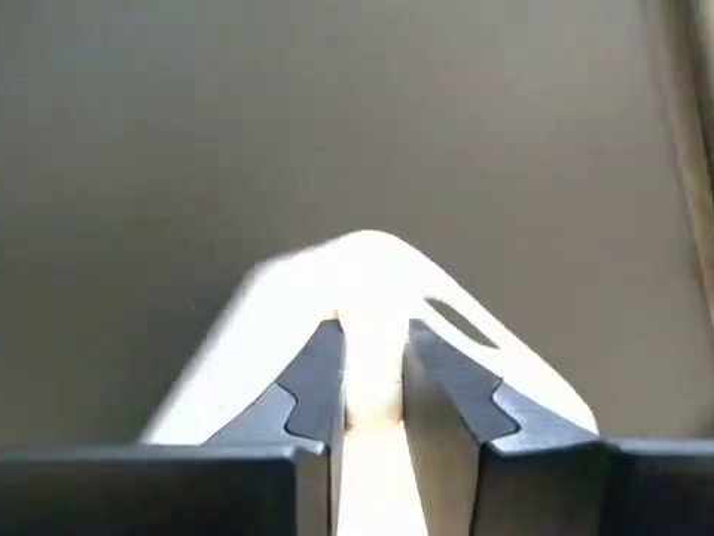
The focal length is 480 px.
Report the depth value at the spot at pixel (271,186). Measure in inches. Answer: 8.5 inches
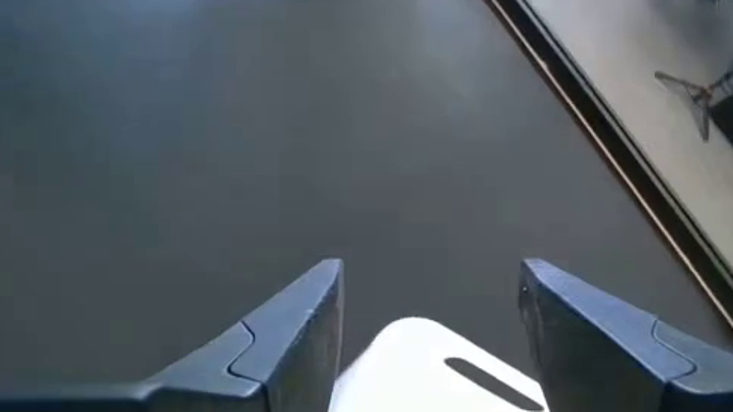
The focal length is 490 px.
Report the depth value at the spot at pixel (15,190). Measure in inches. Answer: 10.2 inches
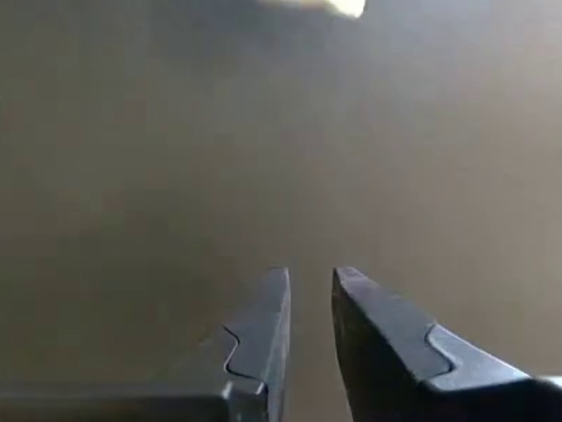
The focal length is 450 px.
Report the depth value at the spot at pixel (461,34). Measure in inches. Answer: 6.6 inches
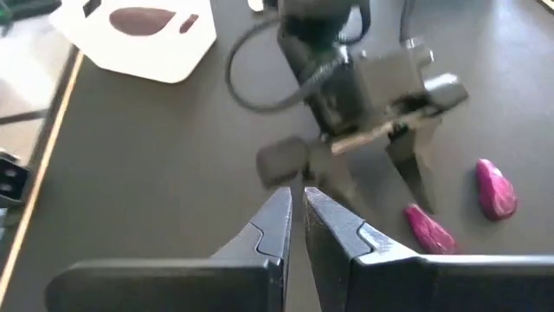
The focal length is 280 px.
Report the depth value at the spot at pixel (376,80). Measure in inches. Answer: 7.1 inches
